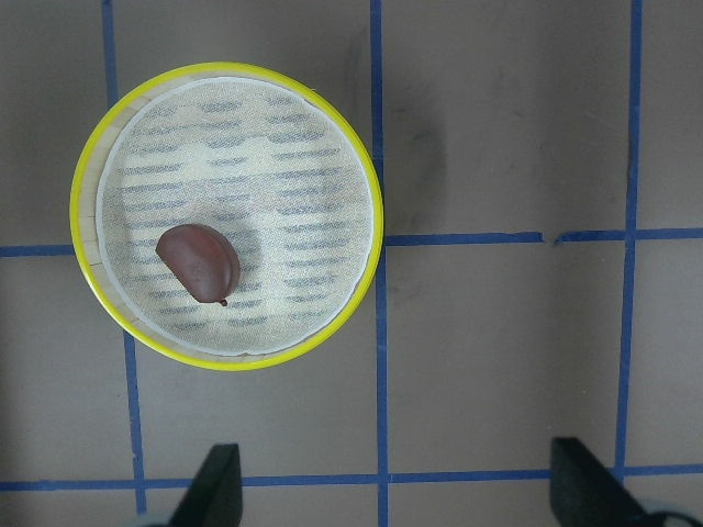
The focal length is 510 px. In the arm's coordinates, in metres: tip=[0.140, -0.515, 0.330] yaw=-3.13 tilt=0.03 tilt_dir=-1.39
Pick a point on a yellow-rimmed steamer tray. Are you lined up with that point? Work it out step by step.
Yellow-rimmed steamer tray: at (227, 147)
Spot straight below the gripper: (369, 303)
Gap right in the picture: about -0.110 m
Gap up in the picture: about 0.134 m
Picture right, in the arm's axes = (cos(yaw), sin(yaw)) = (cos(-3.13), sin(-3.13)) = (-1.000, -0.012)
Picture up, in the arm's axes = (-sin(yaw), cos(yaw)) = (0.012, -1.000)
Move = gap right * picture right + gap up * picture up = -0.110 * (-1.000, -0.012) + 0.134 * (0.012, -1.000) = (0.112, -0.133) m
Target = tip + move = (0.140, -0.515) + (0.112, -0.133) = (0.252, -0.648) m
Distance to move = sqrt(0.112^2 + (-0.133)^2) = 0.174 m
Lined up (within 0.02 m)? 0.174 >= 0.02, so no
